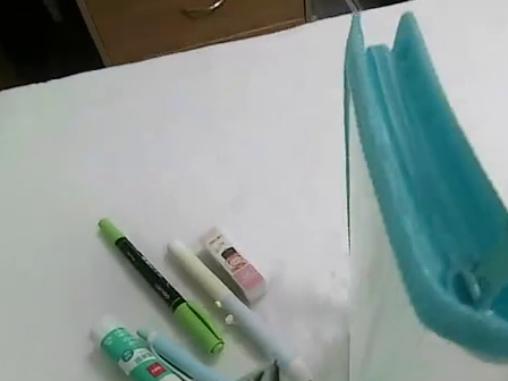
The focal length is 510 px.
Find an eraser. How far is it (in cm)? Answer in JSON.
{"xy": [231, 264], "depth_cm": 31.2}
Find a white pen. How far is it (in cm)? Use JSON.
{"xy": [237, 311], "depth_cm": 30.4}
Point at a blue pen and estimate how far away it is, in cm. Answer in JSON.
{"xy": [186, 366], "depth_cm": 29.0}
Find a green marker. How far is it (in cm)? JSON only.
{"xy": [157, 286], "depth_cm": 31.2}
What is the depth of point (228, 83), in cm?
38.4
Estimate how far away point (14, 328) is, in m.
0.311
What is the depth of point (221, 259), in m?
0.316
